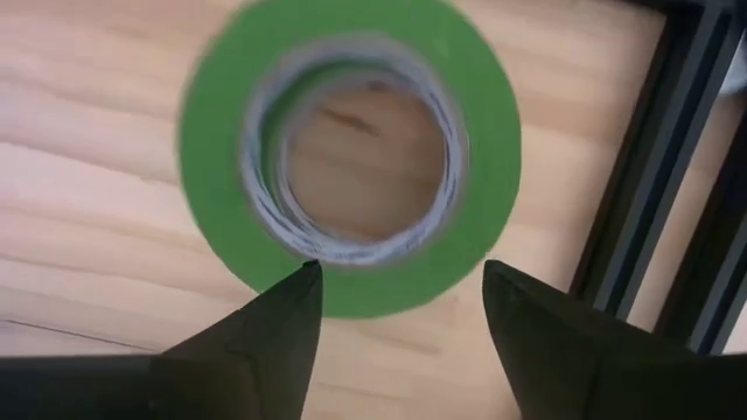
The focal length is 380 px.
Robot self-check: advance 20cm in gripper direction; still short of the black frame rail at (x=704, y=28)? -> Nope.
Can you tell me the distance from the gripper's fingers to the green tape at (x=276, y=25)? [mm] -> 92mm.
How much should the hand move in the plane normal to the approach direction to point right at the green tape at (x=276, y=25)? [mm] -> 42mm to the left and 70mm up.
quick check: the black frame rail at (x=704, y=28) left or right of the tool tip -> Right.
